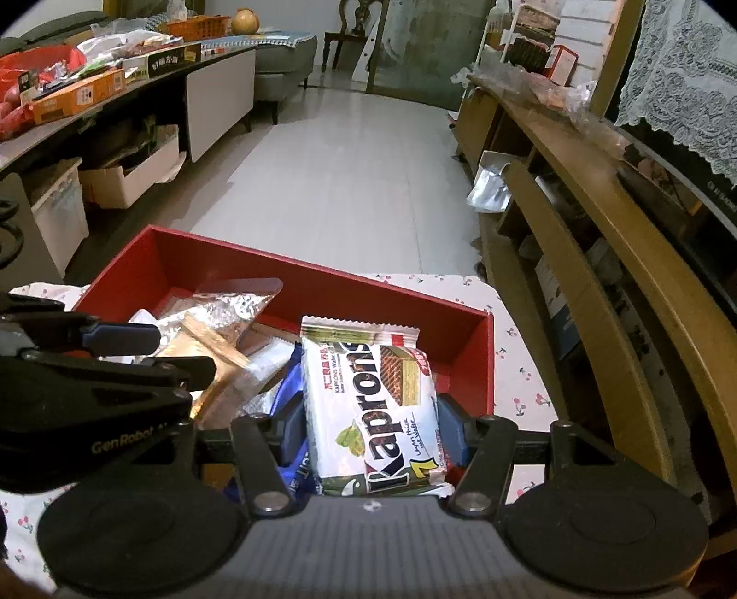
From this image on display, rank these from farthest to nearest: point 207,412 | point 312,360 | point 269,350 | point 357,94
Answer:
1. point 357,94
2. point 269,350
3. point 207,412
4. point 312,360

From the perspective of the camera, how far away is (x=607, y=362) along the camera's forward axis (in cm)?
30.3

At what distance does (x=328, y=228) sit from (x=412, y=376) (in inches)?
29.78

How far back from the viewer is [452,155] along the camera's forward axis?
1.355 m

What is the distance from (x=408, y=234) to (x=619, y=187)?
1.805 feet

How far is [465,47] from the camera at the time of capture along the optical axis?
5.593 ft

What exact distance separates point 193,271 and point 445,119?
2035 millimetres

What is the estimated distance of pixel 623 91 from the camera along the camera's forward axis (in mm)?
438

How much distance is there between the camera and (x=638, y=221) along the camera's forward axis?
333 millimetres

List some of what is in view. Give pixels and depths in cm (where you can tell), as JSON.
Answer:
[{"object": "wooden TV stand", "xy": [576, 194], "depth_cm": 35.9}, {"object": "cluttered counter", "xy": [92, 92]}, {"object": "cherry-print cloth", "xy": [521, 369], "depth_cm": 29.1}, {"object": "red box", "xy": [194, 251], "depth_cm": 23.8}]

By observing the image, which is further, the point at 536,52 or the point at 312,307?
the point at 536,52

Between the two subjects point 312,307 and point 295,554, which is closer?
point 295,554

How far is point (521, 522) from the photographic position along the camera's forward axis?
4.7 centimetres

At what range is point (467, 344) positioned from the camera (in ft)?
0.801

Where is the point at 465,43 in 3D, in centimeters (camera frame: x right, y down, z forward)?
(63.2, -186.3, 168.1)

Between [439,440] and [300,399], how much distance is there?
56 millimetres

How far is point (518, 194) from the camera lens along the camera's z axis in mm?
567

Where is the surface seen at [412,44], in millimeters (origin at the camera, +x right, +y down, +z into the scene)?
(278, -1865, 1755)
